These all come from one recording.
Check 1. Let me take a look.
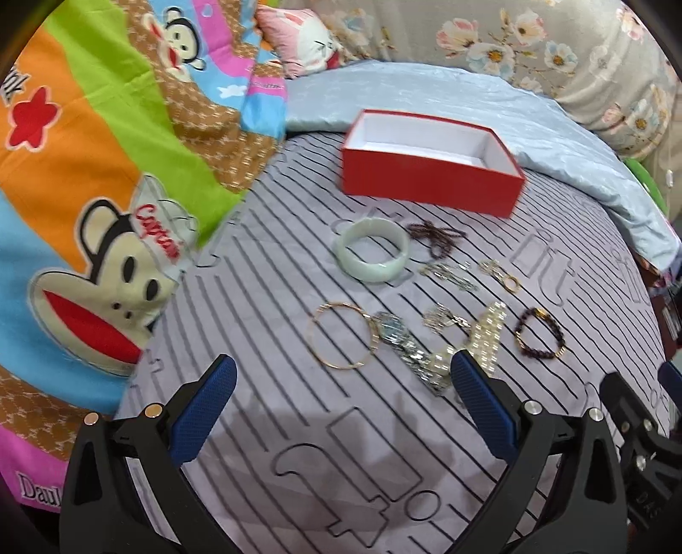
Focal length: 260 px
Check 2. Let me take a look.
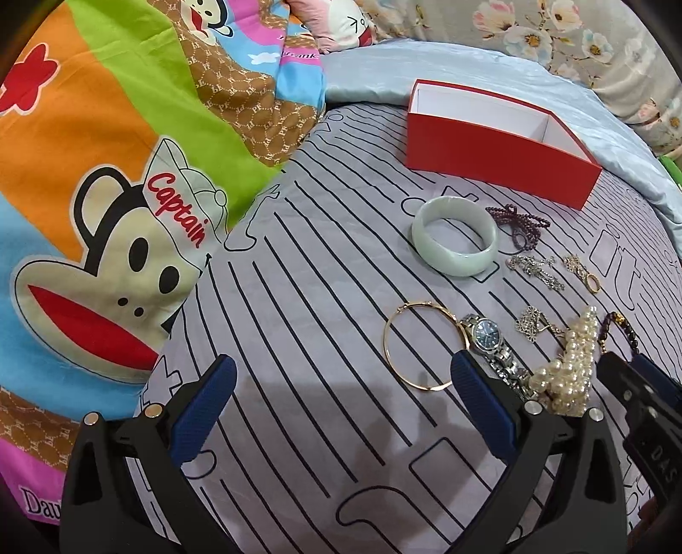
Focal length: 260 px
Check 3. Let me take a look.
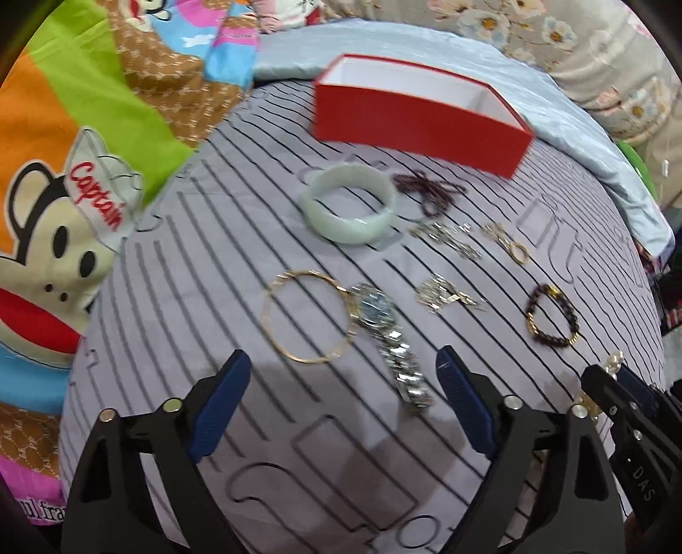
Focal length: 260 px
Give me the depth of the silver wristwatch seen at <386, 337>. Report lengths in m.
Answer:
approximately 0.152 m
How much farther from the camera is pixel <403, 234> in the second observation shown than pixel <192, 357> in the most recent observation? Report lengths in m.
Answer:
0.067 m
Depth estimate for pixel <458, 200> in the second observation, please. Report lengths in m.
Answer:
approximately 0.199 m
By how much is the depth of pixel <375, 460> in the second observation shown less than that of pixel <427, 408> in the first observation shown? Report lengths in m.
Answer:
0.050 m
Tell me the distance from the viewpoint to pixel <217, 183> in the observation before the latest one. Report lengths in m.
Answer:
approximately 0.242 m
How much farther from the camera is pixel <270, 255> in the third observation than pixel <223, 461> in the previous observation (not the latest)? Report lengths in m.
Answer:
0.055 m
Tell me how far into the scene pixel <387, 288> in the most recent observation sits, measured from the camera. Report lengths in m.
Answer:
approximately 0.168 m
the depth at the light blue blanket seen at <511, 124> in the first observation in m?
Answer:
approximately 0.457 m
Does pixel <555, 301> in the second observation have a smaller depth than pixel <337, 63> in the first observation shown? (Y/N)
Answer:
Y
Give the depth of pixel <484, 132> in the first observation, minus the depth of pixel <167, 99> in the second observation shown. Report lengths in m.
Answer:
0.175 m
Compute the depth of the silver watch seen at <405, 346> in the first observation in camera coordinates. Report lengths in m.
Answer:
approximately 0.202 m
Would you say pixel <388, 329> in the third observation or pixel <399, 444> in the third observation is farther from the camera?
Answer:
pixel <388, 329> in the third observation
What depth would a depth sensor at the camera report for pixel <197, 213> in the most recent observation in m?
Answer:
approximately 0.189 m
